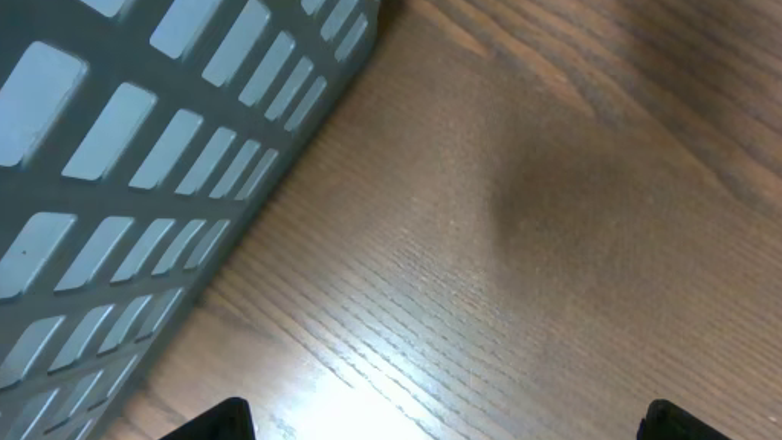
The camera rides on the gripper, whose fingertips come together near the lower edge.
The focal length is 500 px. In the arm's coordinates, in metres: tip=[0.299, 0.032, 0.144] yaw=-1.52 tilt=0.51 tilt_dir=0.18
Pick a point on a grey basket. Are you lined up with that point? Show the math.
Grey basket: at (148, 86)
Spot straight below the gripper: (460, 333)
Gap right in the picture ≈ -0.071 m
Gap up in the picture ≈ 0.075 m
Picture right, in the arm's axes = (cos(yaw), sin(yaw)) = (cos(-1.52), sin(-1.52)) = (0.051, -0.999)
Picture up, in the arm's axes = (-sin(yaw), cos(yaw)) = (0.999, 0.051)
Move = gap right × picture right + gap up × picture up = -0.071 × (0.051, -0.999) + 0.075 × (0.999, 0.051) = (0.071, 0.075) m
Target = tip + move = (0.299, 0.032) + (0.071, 0.075) = (0.370, 0.107) m
Distance to move = √(0.071² + 0.075²) = 0.103 m
Lined up (within 0.02 m)? 0.103 ≥ 0.02, so no
